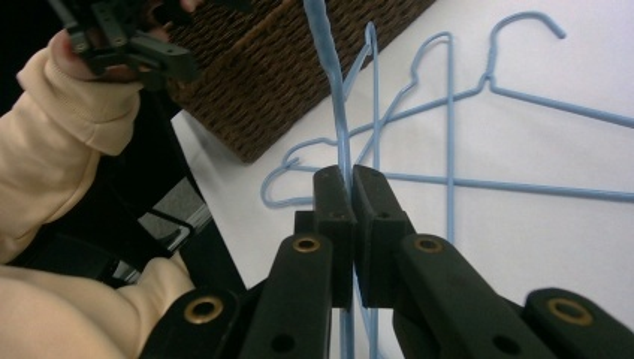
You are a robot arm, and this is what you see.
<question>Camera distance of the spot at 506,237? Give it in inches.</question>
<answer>Approx. 8.9 inches</answer>
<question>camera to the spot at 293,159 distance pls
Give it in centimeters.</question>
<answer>Approx. 36.6 centimeters</answer>
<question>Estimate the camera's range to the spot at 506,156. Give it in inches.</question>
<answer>Approx. 10.1 inches</answer>
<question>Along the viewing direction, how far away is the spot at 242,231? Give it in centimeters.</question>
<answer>Approx. 35.3 centimeters</answer>
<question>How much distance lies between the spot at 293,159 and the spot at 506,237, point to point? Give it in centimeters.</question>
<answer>Approx. 22.1 centimeters</answer>
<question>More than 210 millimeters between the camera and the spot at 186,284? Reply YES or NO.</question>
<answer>YES</answer>
